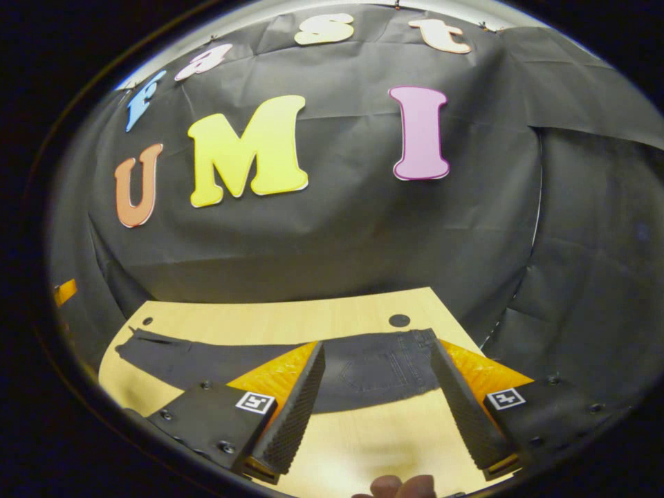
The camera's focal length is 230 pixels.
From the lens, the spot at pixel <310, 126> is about 46.2 cm away.
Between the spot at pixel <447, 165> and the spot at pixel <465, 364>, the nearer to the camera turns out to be the spot at pixel <465, 364>.
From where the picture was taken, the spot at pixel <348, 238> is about 59.0 cm away.
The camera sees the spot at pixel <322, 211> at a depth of 54.7 cm.
